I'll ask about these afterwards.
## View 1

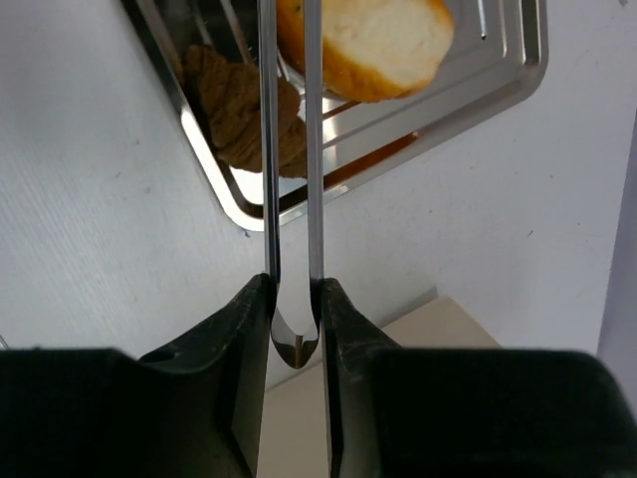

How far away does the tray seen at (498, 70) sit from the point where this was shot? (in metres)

0.373 m.

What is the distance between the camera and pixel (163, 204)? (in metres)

0.298 m.

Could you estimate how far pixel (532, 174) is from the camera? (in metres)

0.443 m.

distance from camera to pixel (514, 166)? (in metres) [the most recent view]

0.428 m.

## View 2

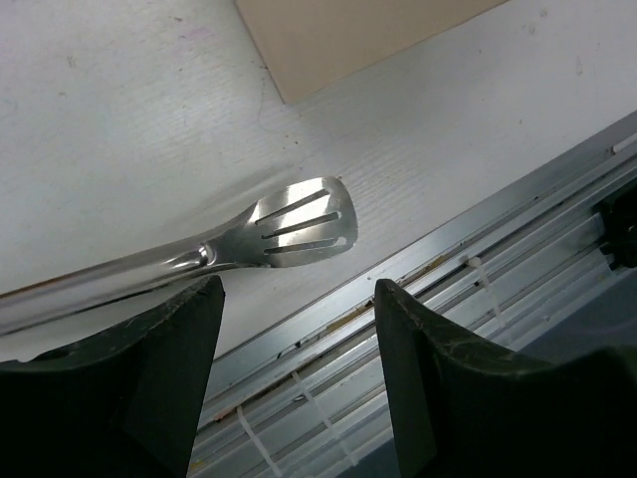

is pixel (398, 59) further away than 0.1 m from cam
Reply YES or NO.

YES.

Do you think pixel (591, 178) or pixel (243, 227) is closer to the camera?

Pixel (243, 227).

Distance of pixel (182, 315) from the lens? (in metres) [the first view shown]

0.334 m.

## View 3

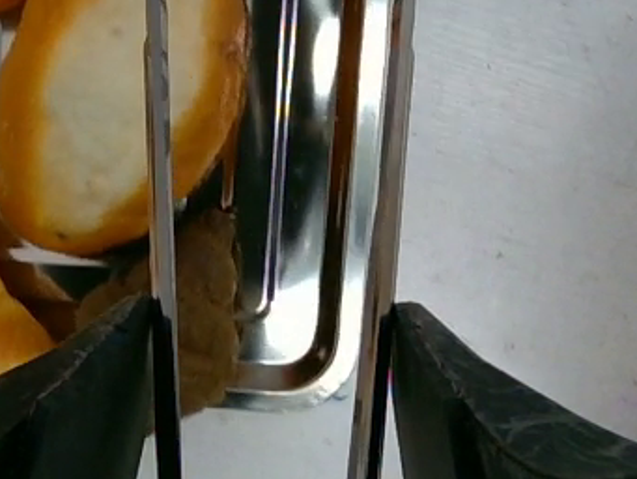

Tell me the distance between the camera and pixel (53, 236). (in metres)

0.299 m.

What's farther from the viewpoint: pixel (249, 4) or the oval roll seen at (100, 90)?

Pixel (249, 4).

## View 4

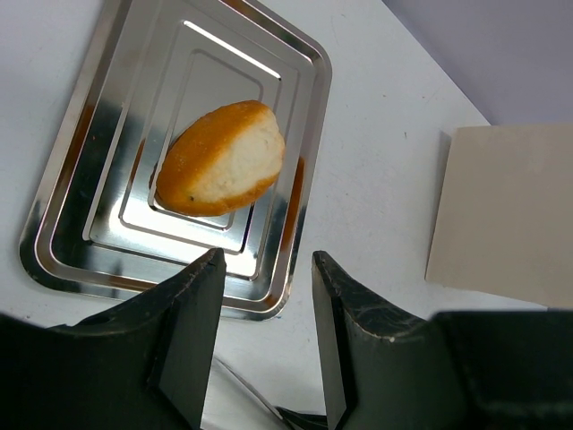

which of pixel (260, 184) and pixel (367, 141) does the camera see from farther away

Pixel (367, 141).

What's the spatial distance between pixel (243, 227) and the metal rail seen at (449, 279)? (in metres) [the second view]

0.186 m.

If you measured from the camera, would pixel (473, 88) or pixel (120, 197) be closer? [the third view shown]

Pixel (120, 197).

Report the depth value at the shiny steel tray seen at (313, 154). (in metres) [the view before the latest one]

0.333 m.

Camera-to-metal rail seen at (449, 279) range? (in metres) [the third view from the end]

0.314 m.

